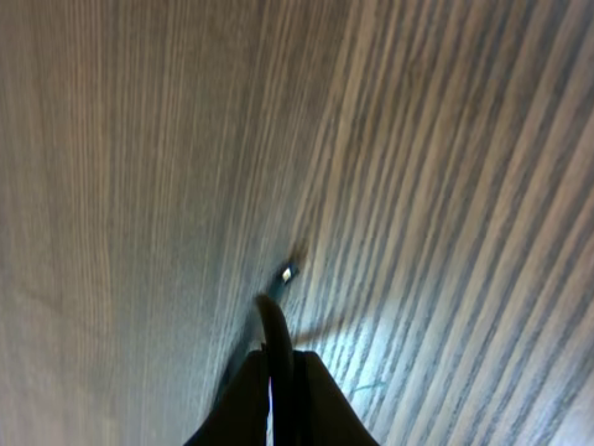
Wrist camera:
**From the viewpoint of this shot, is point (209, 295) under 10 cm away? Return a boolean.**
false

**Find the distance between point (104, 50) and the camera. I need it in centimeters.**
19.3 cm

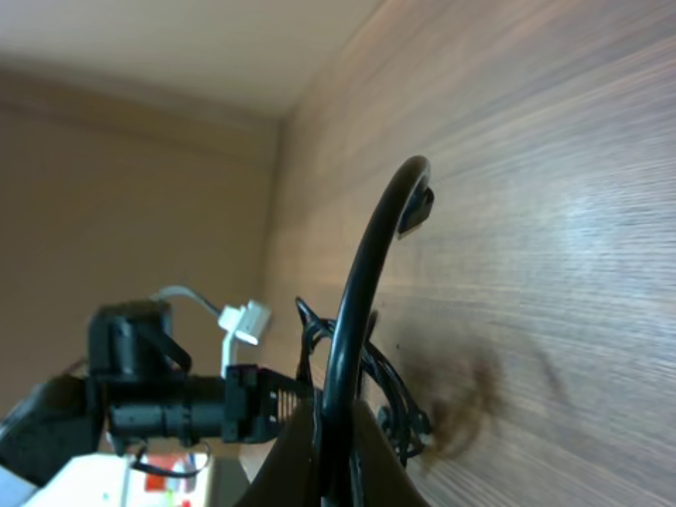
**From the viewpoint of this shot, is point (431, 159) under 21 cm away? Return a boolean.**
false

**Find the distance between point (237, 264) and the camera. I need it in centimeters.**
104.6 cm

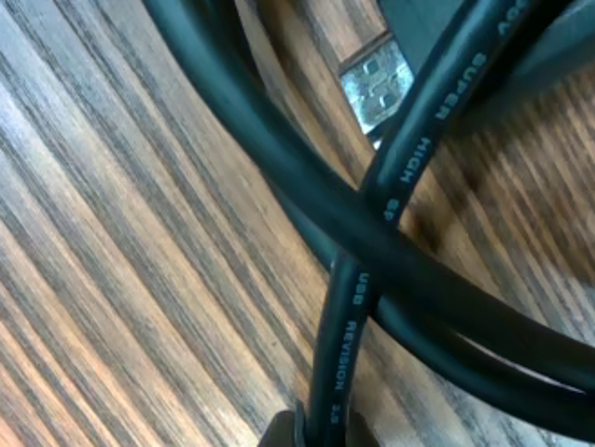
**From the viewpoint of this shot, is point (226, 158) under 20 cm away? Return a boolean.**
true

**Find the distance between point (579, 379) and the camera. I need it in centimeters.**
7.4 cm

